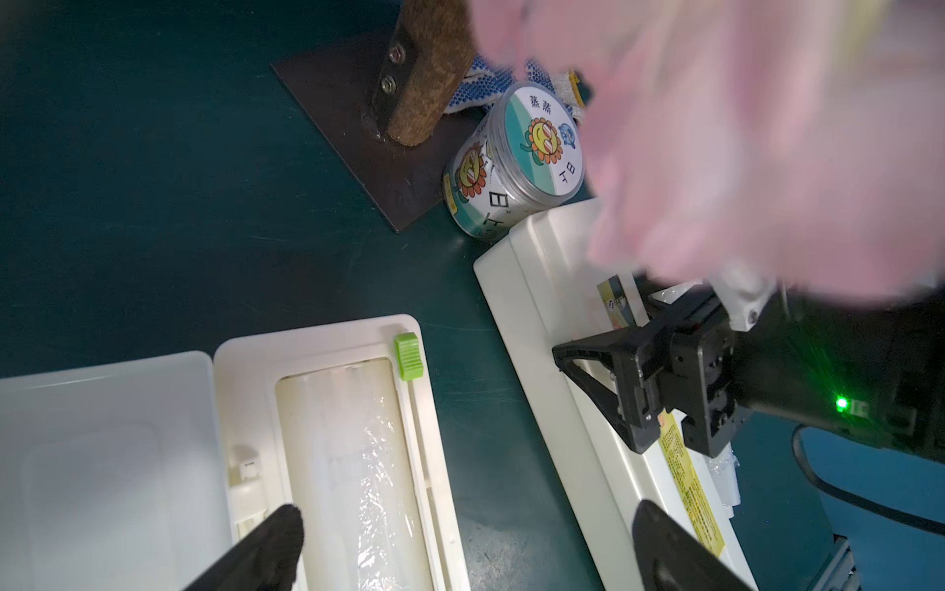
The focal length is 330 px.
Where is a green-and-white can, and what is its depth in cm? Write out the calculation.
Pixel: (516, 169)
Endpoints: (472, 134), (561, 204)
Apparent size = sqrt((561 - 472)**2 + (204 - 134)**2) = 113 px
Actual size ~ 7.9 cm
Depth = focal length * actual size / apparent size = 330 * 7.9 / 113 = 23.1 cm
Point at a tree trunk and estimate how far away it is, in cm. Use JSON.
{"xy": [425, 71], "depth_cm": 20.8}
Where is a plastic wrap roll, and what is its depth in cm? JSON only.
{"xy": [353, 461], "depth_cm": 16.1}
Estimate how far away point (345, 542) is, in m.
0.158
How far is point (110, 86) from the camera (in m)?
0.193
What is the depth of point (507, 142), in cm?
21.1
